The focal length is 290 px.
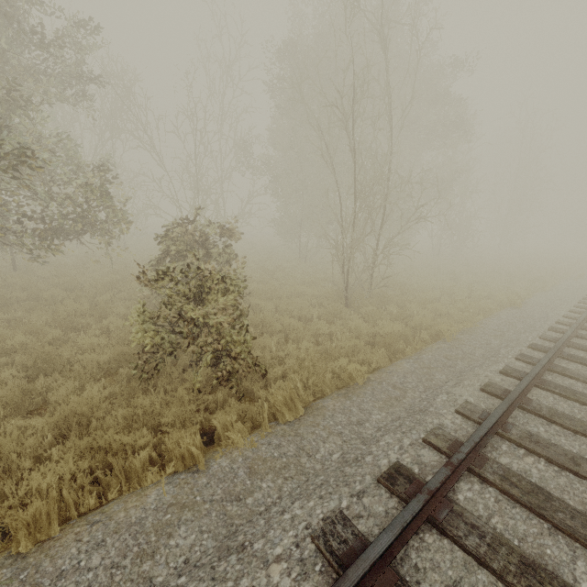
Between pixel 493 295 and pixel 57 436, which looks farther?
pixel 493 295

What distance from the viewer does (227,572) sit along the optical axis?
2375mm

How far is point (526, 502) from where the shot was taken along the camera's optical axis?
304 cm

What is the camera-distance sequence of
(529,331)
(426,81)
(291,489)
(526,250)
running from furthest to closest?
(526,250), (426,81), (529,331), (291,489)

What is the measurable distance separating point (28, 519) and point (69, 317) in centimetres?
634

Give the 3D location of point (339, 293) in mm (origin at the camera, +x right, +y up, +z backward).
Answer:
(1785, -18, -11312)

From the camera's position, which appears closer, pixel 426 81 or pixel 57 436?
pixel 57 436

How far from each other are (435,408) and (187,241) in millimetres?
7541

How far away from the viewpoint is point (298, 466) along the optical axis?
3564 millimetres

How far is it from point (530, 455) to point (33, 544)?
5531 mm

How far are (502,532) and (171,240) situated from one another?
29.1 feet

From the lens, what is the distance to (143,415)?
4.57m

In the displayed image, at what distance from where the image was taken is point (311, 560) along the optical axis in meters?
2.48

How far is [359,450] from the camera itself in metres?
3.76

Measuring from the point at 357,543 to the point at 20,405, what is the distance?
17.8 ft

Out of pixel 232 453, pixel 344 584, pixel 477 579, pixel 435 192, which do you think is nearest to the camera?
pixel 344 584

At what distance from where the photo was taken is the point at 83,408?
425cm

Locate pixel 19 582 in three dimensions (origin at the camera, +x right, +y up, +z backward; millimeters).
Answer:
(-2204, -2330, -2363)

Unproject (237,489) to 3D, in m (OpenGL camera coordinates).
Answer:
(-0.62, -2.15, -3.23)

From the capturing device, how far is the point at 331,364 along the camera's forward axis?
20.6ft

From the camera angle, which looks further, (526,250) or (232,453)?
(526,250)

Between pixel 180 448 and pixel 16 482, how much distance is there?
1.94 metres
